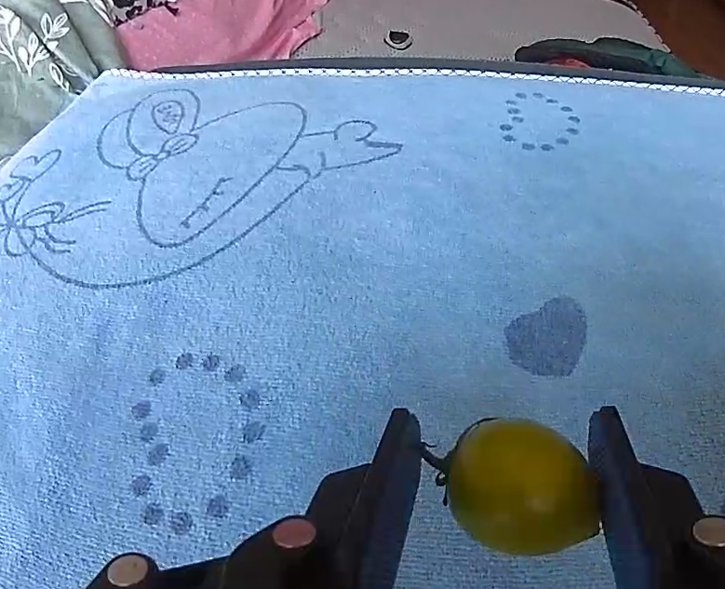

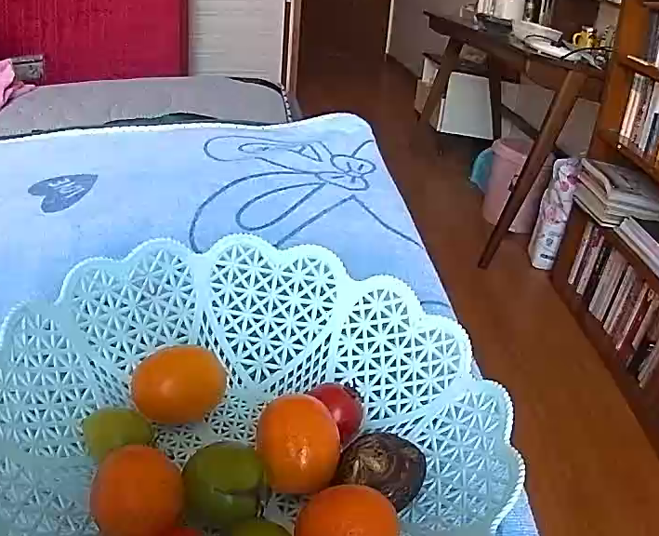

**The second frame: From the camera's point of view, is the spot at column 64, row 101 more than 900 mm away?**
yep

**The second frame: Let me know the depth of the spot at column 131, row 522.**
Judging by eye, the spot at column 131, row 522 is 175 mm from the camera.

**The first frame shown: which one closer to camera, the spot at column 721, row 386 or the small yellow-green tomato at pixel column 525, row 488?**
Comparing how far the spot at column 721, row 386 and the small yellow-green tomato at pixel column 525, row 488 are from the camera, the nearer is the small yellow-green tomato at pixel column 525, row 488.

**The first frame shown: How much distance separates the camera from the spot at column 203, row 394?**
Relative to the camera, the spot at column 203, row 394 sits at a depth of 193 mm.

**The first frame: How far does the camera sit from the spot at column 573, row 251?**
Seen from the camera, the spot at column 573, row 251 lies at a depth of 229 mm.

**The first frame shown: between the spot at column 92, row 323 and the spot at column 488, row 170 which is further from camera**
Of the spot at column 92, row 323 and the spot at column 488, row 170, the one with the larger depth is the spot at column 488, row 170.

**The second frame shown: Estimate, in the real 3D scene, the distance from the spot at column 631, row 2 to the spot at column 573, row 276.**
A straight line from the spot at column 631, row 2 to the spot at column 573, row 276 would be 943 mm long.

